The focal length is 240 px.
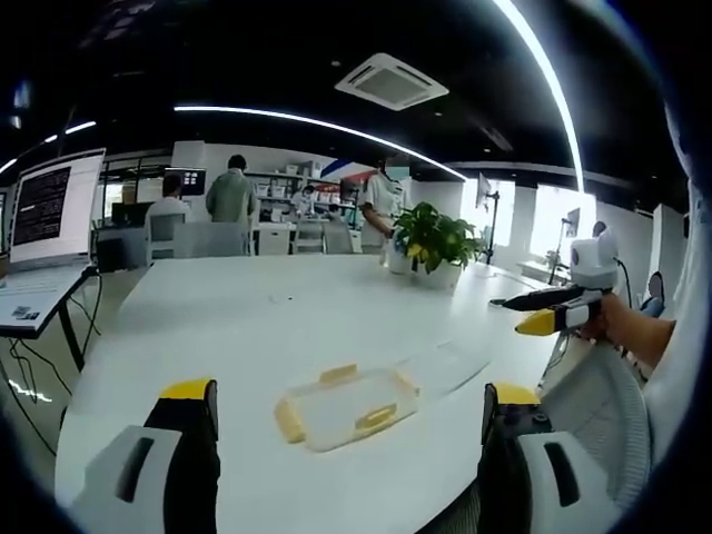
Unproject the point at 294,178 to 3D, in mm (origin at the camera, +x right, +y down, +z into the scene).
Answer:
(-1579, -2663, 5969)

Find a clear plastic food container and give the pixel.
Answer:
[343,407]

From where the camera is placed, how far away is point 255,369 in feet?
1.10

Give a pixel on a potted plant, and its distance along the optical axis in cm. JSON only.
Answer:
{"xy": [434, 238], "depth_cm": 84.3}

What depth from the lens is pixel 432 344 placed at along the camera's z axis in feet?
1.57

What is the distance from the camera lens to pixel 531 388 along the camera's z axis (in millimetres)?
312

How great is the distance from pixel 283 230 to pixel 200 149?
12.698 ft

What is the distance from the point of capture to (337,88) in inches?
92.41

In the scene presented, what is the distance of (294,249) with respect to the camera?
3.24 meters

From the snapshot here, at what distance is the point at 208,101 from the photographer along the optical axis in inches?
106.26

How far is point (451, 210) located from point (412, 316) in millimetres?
6497

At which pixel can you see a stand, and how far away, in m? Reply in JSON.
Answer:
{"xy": [493, 226], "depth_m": 2.029}

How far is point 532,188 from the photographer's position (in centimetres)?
403.9

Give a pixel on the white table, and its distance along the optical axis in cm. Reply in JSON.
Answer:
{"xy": [223, 323], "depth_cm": 45.8}

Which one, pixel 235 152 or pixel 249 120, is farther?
pixel 235 152

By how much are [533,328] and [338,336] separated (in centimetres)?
36.7

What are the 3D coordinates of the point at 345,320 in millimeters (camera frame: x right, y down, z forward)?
(-15, 109, 558)

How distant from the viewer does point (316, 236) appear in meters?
3.05

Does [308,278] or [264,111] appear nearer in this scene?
[308,278]

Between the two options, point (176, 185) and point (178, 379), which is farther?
point (176, 185)

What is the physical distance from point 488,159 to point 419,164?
216.7cm
